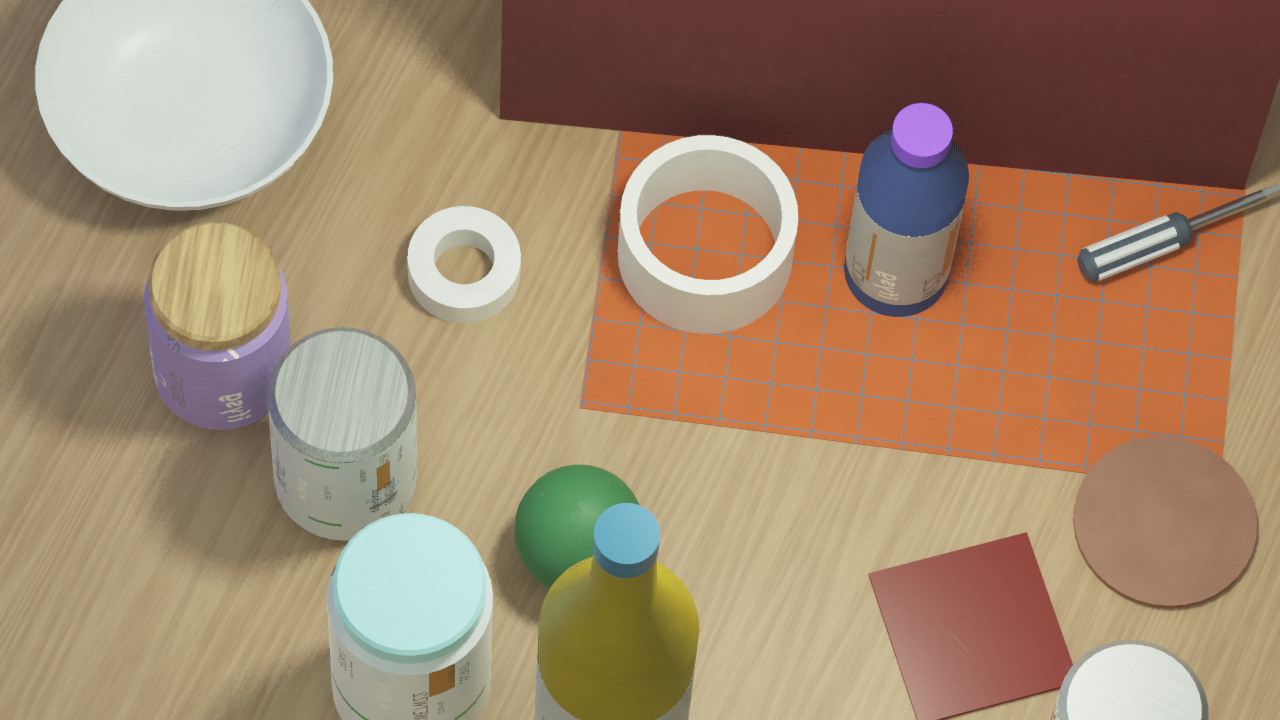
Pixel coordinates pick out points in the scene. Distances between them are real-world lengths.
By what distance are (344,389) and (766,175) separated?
0.272 m

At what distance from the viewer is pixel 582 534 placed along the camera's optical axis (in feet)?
8.375

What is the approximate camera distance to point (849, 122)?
105.76 inches

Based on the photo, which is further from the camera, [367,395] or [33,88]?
[33,88]

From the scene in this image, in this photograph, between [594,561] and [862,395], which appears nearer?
[594,561]

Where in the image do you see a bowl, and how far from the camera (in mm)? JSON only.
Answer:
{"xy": [183, 94], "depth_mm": 2714}

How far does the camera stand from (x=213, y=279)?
255.2 centimetres

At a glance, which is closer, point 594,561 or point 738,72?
point 594,561

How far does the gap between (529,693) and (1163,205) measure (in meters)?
0.439

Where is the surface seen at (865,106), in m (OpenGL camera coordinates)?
(0.119, 0.133, -2.668)

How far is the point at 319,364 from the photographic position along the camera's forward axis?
2535mm

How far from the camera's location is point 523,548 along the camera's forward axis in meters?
2.571

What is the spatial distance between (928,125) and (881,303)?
0.500 ft

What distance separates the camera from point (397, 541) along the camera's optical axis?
2.462 m

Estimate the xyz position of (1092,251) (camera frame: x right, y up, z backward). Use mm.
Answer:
(239, 57, -2678)

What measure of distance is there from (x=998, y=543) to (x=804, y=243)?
198 millimetres

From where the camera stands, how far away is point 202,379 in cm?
257.6

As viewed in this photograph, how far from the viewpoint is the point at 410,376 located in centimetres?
253.7
